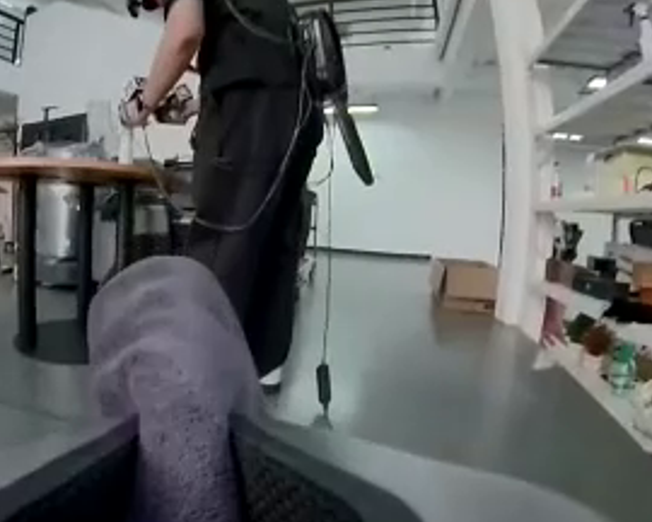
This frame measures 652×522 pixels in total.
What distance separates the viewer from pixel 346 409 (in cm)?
117.5

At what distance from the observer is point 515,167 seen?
7.518ft

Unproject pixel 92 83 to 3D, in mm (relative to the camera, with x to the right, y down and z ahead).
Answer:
(-2627, -2176, 3415)

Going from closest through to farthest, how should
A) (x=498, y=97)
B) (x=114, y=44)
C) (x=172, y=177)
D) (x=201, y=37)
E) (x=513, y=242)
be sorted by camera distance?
(x=201, y=37), (x=172, y=177), (x=513, y=242), (x=114, y=44), (x=498, y=97)

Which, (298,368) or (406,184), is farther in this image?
(406,184)

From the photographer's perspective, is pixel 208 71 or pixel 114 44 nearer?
pixel 208 71

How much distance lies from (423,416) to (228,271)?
2.556 ft

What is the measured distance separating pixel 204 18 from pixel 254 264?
73.9cm

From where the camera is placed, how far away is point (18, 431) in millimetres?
658

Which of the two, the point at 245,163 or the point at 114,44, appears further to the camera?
the point at 114,44

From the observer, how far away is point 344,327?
204.7 cm

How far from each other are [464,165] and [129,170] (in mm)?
5428

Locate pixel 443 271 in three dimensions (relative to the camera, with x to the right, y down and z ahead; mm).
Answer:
(809, 77, 2649)

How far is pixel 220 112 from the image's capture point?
932 mm

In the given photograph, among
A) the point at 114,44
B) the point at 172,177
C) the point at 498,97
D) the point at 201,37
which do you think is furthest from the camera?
the point at 498,97

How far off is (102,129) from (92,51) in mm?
1318

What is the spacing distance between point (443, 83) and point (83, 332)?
16.081 feet

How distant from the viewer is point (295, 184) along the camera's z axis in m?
1.084

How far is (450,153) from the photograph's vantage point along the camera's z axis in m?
5.574

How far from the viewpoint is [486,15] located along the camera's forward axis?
115.82 inches

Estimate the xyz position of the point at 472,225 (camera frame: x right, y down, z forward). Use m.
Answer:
(2.177, -0.490, 5.650)

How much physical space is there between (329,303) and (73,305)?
5.510ft

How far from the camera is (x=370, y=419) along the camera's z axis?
1.135 metres
